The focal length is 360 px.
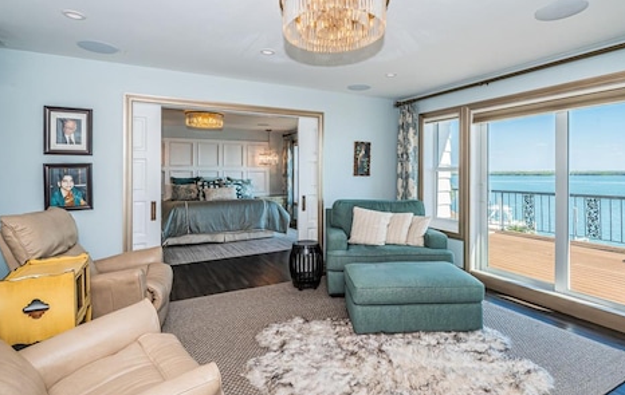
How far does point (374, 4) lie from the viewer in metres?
1.92

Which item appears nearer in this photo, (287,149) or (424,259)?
(424,259)

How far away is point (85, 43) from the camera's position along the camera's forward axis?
3218 millimetres

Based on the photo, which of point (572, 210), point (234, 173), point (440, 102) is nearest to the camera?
point (572, 210)

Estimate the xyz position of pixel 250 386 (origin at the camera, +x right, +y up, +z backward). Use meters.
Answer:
(-0.37, -1.14, -2.18)

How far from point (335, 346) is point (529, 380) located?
1.25m

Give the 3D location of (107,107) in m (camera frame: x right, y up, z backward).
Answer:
(-2.14, 0.94, -3.80)

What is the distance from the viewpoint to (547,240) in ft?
15.2

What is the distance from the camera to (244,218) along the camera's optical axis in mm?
6817

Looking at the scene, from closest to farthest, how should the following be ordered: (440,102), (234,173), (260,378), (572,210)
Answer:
(260,378)
(572,210)
(440,102)
(234,173)

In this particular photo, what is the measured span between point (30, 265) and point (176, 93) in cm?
248

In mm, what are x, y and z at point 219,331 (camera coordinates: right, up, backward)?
(-759, -1099, -2959)

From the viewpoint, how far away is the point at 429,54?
3338mm

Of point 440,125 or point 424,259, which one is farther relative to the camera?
point 440,125

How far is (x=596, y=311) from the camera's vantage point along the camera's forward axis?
3.09 m

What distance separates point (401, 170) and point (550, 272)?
2218mm

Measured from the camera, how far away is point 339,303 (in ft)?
11.7

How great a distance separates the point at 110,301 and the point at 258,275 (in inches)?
90.9

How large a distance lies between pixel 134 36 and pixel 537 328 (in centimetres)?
419

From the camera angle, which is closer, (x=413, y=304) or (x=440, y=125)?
(x=413, y=304)

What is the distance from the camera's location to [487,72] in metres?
3.94

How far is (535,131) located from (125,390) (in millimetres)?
4197

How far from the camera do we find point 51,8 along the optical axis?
100 inches
